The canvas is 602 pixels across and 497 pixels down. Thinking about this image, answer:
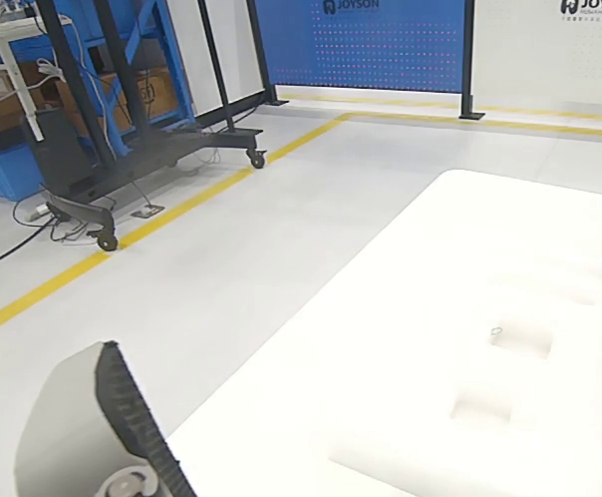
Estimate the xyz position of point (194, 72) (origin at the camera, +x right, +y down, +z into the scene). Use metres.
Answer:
(-0.628, -1.051, 3.359)

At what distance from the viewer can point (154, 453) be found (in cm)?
9.4

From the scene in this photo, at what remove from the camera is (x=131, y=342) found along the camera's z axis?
60.08 inches

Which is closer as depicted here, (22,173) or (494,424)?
(494,424)

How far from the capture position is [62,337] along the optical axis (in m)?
1.60

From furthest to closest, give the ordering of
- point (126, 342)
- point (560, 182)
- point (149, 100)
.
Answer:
point (149, 100) → point (560, 182) → point (126, 342)

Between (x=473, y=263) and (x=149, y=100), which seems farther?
(x=149, y=100)

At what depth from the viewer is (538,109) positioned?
291.8 cm

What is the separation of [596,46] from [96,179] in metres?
2.63

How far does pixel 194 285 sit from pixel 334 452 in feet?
4.98

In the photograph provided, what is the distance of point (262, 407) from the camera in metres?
0.38

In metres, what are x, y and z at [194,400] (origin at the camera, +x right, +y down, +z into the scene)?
(-0.278, 0.388, 1.244)

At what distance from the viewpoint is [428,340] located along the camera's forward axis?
372 millimetres

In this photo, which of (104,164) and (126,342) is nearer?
(126,342)

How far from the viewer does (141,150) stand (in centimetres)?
262.9

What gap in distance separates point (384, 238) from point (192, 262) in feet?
4.69

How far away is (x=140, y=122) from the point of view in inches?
104.72

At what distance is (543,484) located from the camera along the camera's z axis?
0.24 metres

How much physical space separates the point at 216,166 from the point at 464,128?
1481mm

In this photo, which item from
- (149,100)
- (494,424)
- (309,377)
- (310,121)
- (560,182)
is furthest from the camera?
(310,121)

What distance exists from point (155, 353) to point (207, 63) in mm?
2431

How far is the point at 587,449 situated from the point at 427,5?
325.3cm

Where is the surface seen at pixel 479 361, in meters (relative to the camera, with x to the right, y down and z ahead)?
(0.135, 0.083, 0.344)
